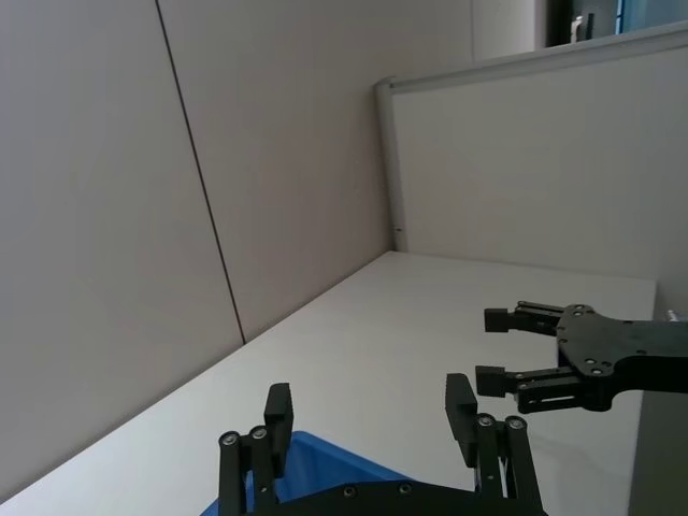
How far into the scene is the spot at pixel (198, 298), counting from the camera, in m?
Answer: About 0.562 metres.
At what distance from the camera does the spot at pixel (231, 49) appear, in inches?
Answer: Around 22.4 inches.
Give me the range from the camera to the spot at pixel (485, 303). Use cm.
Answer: Looks like 66.4 centimetres.
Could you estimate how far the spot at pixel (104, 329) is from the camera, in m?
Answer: Somewhere near 0.464 metres.
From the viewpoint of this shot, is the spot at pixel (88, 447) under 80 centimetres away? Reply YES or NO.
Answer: YES
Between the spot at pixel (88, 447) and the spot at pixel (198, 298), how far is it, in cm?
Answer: I'd say 20.3 centimetres.
